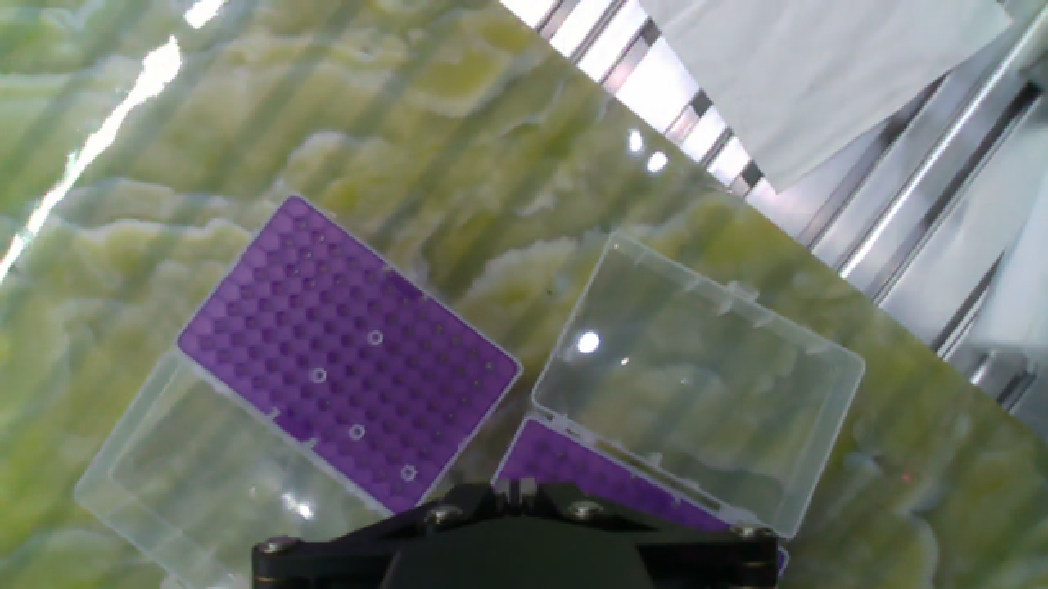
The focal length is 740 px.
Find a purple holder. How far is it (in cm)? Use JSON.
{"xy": [372, 375], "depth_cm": 30.7}
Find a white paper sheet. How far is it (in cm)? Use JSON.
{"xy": [809, 66], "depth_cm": 35.6}
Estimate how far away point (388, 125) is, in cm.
35.4
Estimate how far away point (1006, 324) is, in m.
0.329
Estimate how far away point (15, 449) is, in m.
0.352
